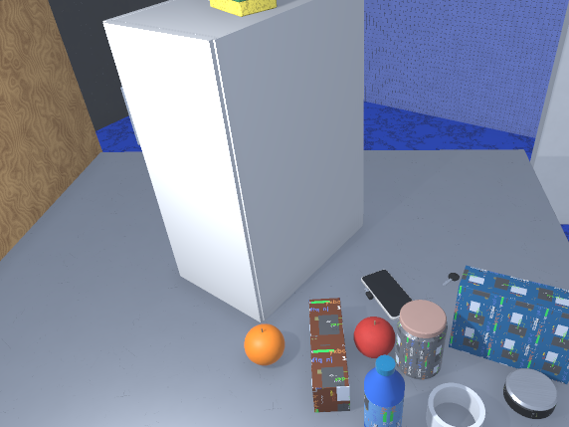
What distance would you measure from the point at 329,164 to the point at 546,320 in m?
0.520

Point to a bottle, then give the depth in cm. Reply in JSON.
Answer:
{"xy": [383, 400], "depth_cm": 74.8}

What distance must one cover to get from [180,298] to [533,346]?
2.475ft

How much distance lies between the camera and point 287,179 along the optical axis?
96.5 cm

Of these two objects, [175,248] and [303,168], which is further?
[175,248]

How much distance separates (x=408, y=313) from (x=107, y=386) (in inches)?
23.97

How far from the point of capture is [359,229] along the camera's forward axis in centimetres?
129.5

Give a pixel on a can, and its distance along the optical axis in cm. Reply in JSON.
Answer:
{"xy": [530, 393], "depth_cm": 82.5}

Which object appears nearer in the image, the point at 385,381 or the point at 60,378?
the point at 385,381

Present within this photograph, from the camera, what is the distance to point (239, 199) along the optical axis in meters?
0.872

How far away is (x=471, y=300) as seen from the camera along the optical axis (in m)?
0.866

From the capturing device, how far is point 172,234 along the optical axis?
1.117 m

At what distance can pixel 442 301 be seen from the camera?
106.1 centimetres

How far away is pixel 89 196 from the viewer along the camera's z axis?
1564mm

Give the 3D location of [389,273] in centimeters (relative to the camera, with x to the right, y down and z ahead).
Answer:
(24.9, 14.1, 113.7)

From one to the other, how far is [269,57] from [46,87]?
1009 mm

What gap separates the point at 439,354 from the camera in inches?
34.31

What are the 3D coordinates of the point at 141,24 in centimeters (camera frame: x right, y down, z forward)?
(-24.1, -31.9, 82.4)

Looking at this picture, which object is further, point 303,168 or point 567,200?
point 567,200
